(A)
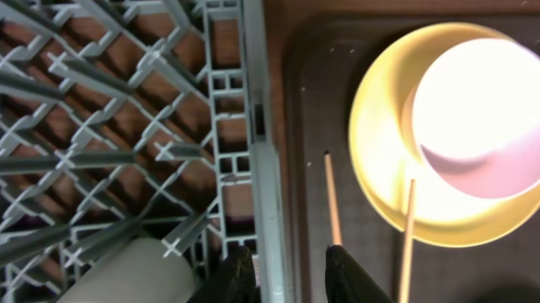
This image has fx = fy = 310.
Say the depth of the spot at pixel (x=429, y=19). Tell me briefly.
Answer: 26.9 centimeters.
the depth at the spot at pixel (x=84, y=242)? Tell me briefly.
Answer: The camera is 17.8 centimeters from the spot at pixel (x=84, y=242).
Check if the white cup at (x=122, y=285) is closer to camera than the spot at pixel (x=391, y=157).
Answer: Yes.
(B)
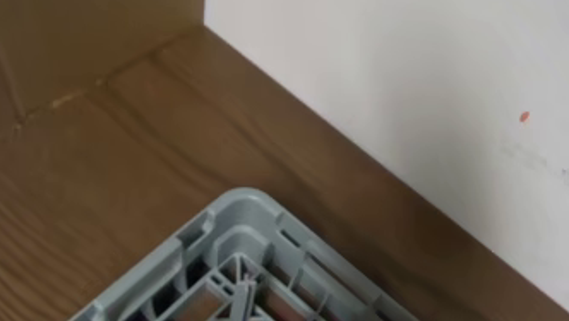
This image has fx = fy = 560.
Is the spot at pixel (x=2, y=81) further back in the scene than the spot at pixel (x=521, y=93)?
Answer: Yes.
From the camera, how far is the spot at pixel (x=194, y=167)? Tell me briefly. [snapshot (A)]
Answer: Approximately 25.5 centimeters.
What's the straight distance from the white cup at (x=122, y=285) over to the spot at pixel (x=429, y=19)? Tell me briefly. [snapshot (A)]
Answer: They're about 31.3 centimeters apart.
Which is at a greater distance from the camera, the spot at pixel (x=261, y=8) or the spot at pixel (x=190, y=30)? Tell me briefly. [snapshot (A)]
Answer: The more distant is the spot at pixel (x=190, y=30).
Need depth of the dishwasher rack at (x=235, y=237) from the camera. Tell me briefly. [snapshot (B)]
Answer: 46.5 centimeters or so.
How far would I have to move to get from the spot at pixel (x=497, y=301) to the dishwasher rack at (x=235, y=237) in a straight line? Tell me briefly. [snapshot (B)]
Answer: I get 26.1 centimeters.
